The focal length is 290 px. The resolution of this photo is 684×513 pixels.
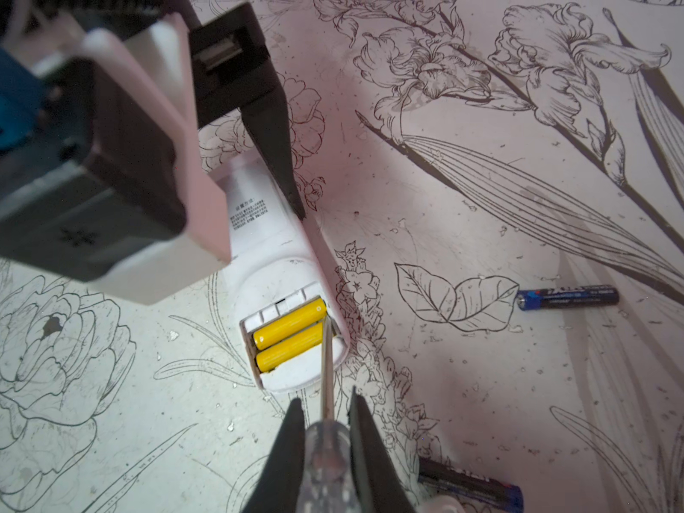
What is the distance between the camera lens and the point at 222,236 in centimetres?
8.1

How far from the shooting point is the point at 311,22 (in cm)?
26.1

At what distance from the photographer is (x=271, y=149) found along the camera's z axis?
136mm

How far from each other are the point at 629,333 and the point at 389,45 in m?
0.240

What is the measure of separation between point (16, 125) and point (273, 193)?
0.137 metres

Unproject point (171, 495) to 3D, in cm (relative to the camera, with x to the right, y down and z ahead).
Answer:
(-9.0, 11.7, 14.9)

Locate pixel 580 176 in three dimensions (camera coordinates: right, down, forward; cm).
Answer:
(14.2, -4.5, 18.1)

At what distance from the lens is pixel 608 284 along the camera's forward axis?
0.159 meters

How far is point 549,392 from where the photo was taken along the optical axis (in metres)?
0.146

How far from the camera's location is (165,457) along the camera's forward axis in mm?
155

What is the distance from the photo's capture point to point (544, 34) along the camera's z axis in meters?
0.221

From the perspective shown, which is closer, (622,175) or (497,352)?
(497,352)

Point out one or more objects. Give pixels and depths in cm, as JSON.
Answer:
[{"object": "screwdriver", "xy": [326, 448], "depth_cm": 7.2}]

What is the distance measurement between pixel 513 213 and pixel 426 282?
0.216ft

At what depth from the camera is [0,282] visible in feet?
0.680

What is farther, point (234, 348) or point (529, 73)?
point (529, 73)

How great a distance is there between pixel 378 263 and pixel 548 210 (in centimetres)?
10.3

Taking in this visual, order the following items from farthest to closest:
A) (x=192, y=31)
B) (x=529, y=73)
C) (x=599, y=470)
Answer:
(x=529, y=73), (x=599, y=470), (x=192, y=31)
